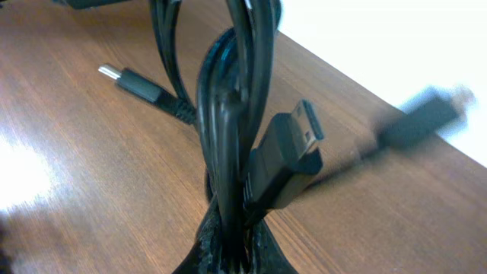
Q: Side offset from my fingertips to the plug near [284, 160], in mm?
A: right 12
